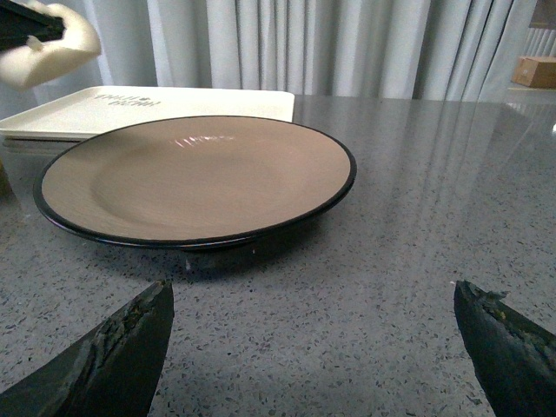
- Which direction, left or right, would the bun travel in this view if relocated farther from the gripper on the same side?
(A) left
(B) right
- (A)
- Where, left or right, would the bun be in a top-bottom flipped copy of the picture?
(A) right
(B) left
- (B)
